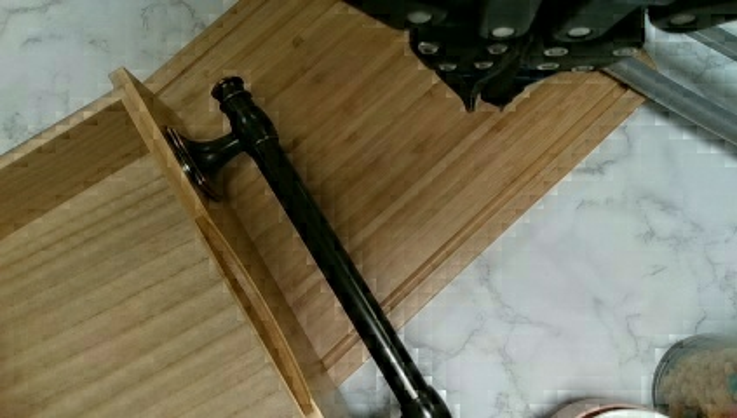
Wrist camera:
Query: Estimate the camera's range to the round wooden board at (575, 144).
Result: no round wooden board in view
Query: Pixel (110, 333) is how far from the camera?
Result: 430 mm
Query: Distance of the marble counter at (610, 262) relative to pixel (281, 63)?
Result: 320 mm
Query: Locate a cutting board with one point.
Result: (419, 166)
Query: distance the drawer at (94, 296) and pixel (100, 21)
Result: 241 mm
